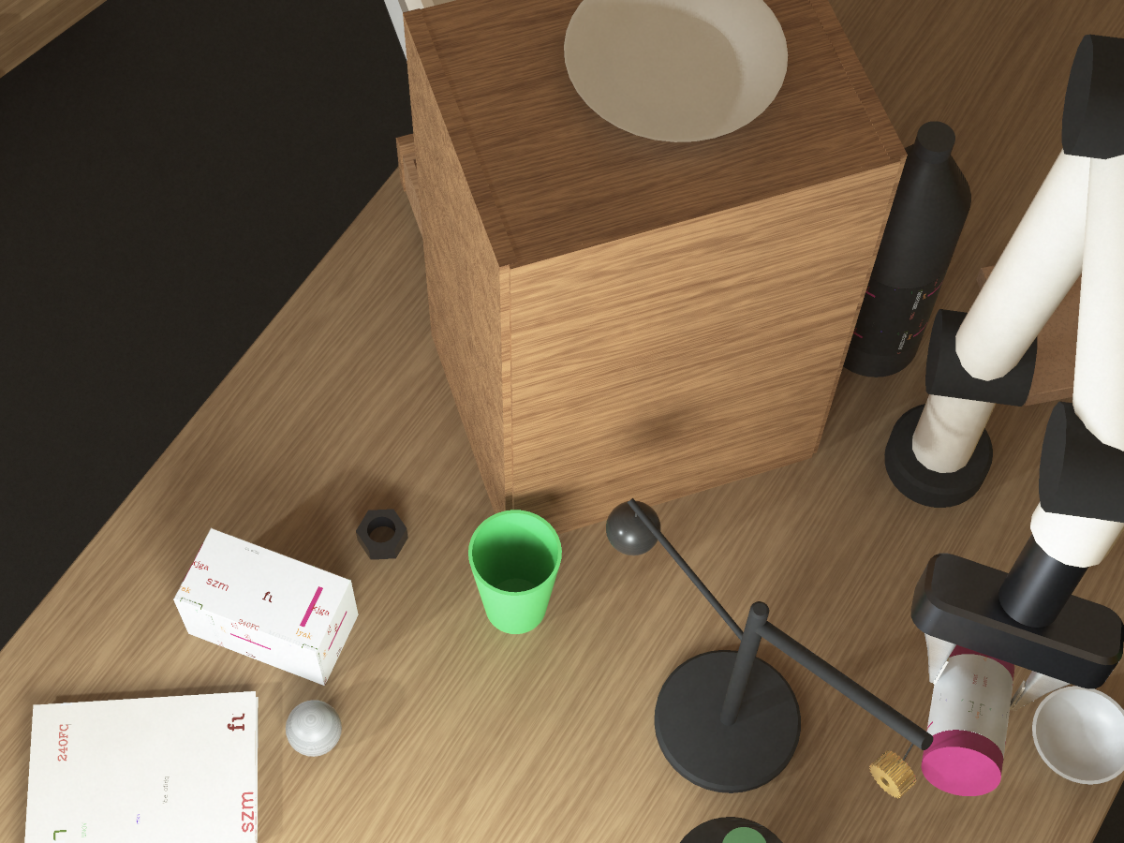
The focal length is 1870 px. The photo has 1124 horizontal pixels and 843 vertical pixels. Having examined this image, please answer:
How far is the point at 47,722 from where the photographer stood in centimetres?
154.3

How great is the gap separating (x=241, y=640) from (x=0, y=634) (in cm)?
82.1

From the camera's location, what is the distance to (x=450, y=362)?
5.446ft

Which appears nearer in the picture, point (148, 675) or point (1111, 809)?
point (148, 675)

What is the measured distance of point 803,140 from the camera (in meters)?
1.290

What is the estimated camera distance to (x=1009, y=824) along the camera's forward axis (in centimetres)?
153.3

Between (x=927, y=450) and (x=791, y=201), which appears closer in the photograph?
(x=791, y=201)

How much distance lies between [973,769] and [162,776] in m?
0.654

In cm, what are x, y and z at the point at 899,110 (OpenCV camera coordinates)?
(33.8, -31.0, 186.9)

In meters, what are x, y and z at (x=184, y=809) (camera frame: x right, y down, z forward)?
(-0.305, 0.314, 1.511)

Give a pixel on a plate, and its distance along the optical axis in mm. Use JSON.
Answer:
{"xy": [676, 64], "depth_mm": 1314}

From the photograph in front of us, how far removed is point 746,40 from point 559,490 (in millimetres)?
431

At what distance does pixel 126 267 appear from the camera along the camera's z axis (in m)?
2.508

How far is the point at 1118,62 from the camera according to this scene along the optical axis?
104.3 cm

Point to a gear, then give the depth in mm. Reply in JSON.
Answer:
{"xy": [893, 774], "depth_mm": 1297}

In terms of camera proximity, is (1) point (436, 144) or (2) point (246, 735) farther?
(2) point (246, 735)

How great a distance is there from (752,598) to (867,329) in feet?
0.857

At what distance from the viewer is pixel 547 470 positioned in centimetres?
152.6

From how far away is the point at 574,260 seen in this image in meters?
1.255
